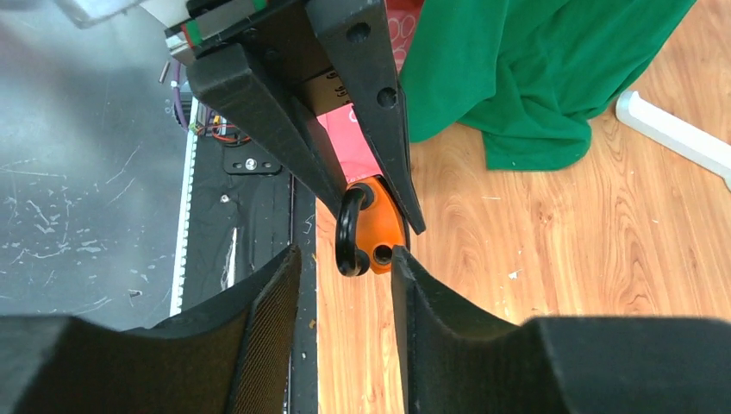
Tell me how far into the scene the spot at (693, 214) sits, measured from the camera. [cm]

About 44.7 centimeters from the camera.

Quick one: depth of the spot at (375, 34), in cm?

It's 11.5 centimeters away.

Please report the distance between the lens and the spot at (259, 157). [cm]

Roughly 44.6 centimeters from the viewpoint.

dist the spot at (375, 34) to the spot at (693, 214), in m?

0.524 meters

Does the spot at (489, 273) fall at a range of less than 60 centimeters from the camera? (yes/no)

Yes

